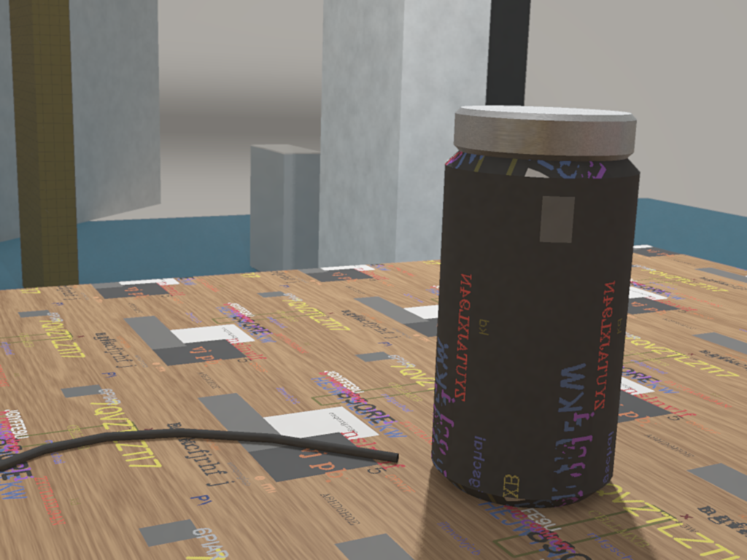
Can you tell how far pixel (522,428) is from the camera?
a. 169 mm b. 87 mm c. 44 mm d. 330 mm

d. 330 mm

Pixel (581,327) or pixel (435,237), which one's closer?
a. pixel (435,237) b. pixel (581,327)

b. pixel (581,327)

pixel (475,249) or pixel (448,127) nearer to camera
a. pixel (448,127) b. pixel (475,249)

b. pixel (475,249)

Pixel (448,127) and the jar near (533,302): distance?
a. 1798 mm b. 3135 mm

a. 1798 mm

